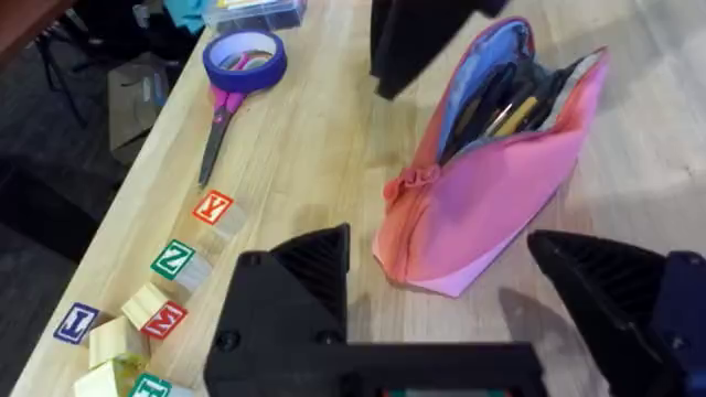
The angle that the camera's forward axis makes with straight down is 36°.
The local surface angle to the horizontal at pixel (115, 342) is 5°.
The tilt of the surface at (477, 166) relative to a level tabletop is 63°.
